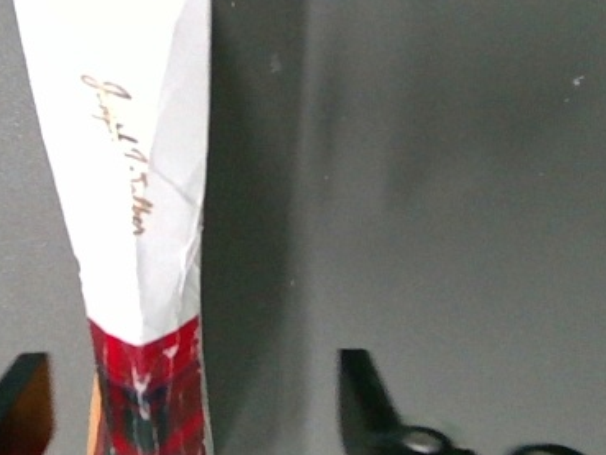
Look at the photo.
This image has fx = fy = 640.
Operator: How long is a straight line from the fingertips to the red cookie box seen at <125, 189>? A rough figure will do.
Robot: 6 cm
